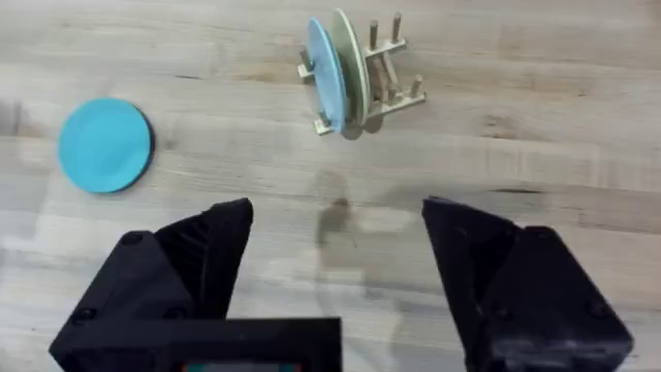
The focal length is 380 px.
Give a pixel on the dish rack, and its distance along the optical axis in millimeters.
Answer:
(392, 71), 433 millimeters

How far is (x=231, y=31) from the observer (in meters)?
0.460

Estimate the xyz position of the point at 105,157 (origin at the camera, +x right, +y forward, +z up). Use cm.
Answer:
(-27.6, 45.4, 2.8)

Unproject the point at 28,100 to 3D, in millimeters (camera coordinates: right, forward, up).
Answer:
(-384, 472, 100)

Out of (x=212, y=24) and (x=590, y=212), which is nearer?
(x=590, y=212)

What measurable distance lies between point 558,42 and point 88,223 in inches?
23.27

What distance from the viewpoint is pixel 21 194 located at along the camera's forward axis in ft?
1.517

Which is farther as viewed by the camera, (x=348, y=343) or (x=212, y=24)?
(x=212, y=24)

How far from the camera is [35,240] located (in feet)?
1.498

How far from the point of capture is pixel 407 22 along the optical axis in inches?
17.54

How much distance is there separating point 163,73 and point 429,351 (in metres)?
0.449

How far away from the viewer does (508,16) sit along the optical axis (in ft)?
1.436

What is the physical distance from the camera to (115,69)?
0.466m

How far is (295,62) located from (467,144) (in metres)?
0.222

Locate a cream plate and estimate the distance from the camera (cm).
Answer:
[347,62], 34.3 cm

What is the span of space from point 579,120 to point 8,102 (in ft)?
2.253

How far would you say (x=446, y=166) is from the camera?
42.9 centimetres

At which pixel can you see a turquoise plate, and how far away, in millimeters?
(103, 145), 456 millimeters

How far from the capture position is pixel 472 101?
43.3cm

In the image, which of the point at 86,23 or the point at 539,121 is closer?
the point at 539,121

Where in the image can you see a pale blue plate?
(322, 71)
